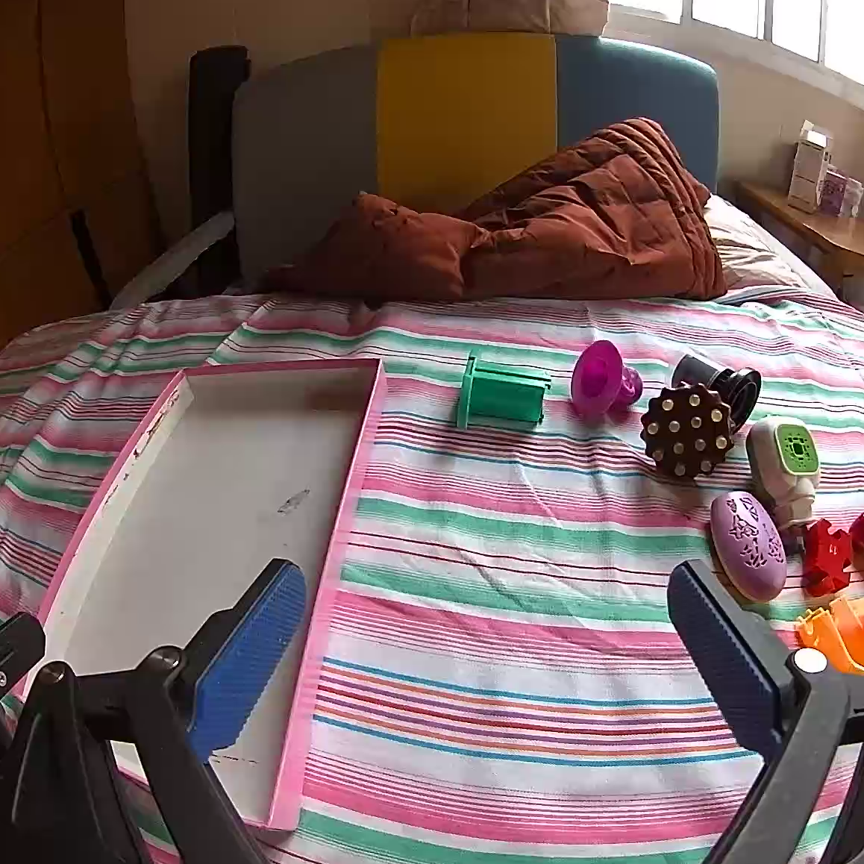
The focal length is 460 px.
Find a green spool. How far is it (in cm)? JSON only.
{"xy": [505, 397], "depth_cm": 31.8}
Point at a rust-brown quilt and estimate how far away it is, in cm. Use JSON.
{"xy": [556, 221], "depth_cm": 45.3}
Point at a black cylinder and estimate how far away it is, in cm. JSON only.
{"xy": [720, 376], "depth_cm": 30.9}
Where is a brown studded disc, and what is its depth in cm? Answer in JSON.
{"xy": [688, 430], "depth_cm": 28.2}
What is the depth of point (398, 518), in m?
0.264
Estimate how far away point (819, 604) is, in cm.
21.4
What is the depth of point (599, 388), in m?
0.335
